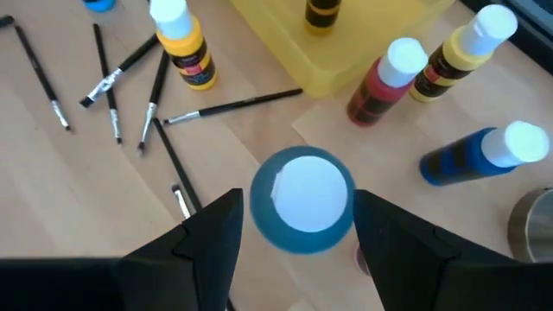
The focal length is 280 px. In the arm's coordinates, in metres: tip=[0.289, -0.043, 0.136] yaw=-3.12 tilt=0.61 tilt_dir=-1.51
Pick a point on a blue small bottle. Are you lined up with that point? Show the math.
Blue small bottle: pixel (485, 155)
Going straight down, the gripper lands at: (302, 201)
Error right in the image ≈ 0.130 m
Error up in the image ≈ 0.037 m
Image right, in the arm's axes = (cos(yaw), sin(yaw)) = (cos(-3.12), sin(-3.12)) = (-1.000, -0.022)
Image up, in the arm's axes = (-sin(yaw), cos(yaw)) = (0.022, -1.000)
Move = error right * image right + error up * image up = 0.130 * (-1.000, -0.022) + 0.037 * (0.022, -1.000) = (-0.129, -0.040) m
Goal = tip + move = (0.289, -0.043) + (-0.129, -0.040) = (0.160, -0.083) m
Length of the move = sqrt((-0.129)^2 + (-0.040)^2) = 0.135 m
Lined up (within 0.02 m)? 0.135 >= 0.02, so no
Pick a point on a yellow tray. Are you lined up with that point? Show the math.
Yellow tray: pixel (325, 60)
Going straight down, the gripper lands at: (302, 201)
Error right in the image ≈ 0.036 m
Error up in the image ≈ 0.157 m
Image right, in the arm's axes = (cos(yaw), sin(yaw)) = (cos(-3.12), sin(-3.12)) = (-1.000, -0.022)
Image up, in the arm's axes = (-sin(yaw), cos(yaw)) = (0.022, -1.000)
Move = error right * image right + error up * image up = 0.036 * (-1.000, -0.022) + 0.157 * (0.022, -1.000) = (-0.033, -0.158) m
Goal = tip + move = (0.289, -0.043) + (-0.033, -0.158) = (0.256, -0.201) m
Length of the move = sqrt((-0.033)^2 + (-0.158)^2) = 0.161 m
Lined up (within 0.02 m)? 0.161 >= 0.02, so no
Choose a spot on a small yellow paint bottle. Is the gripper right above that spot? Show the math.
Small yellow paint bottle: pixel (467, 48)
Going straight down, the gripper lands at: (302, 201)
Error right in the image ≈ 0.130 m
Error up in the image ≈ 0.118 m
Image right, in the arm's axes = (cos(yaw), sin(yaw)) = (cos(-3.12), sin(-3.12)) = (-1.000, -0.022)
Image up, in the arm's axes = (-sin(yaw), cos(yaw)) = (0.022, -1.000)
Move = error right * image right + error up * image up = 0.130 * (-1.000, -0.022) + 0.118 * (0.022, -1.000) = (-0.127, -0.121) m
Goal = tip + move = (0.289, -0.043) + (-0.127, -0.121) = (0.162, -0.164) m
Length of the move = sqrt((-0.127)^2 + (-0.121)^2) = 0.175 m
Lined up (within 0.02 m)? 0.175 >= 0.02, so no
